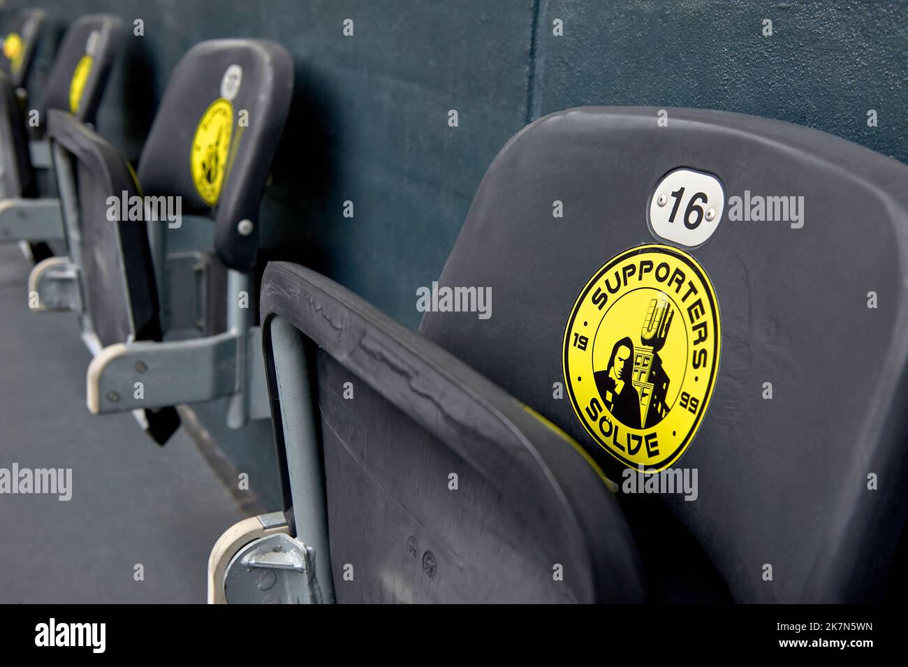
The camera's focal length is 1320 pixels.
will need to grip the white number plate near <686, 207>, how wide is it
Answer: 5 cm
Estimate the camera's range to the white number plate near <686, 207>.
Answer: 75 cm
